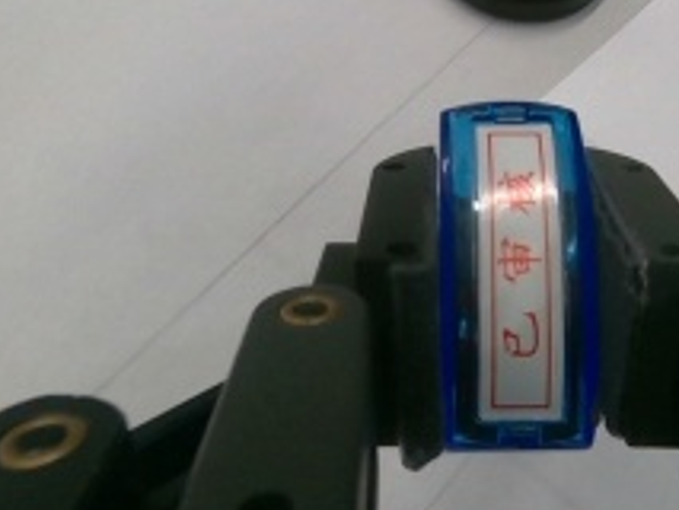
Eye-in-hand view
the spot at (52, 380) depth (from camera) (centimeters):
21
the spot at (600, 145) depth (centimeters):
22
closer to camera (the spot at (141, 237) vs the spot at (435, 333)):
spot at (435, 333)
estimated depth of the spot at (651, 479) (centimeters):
18
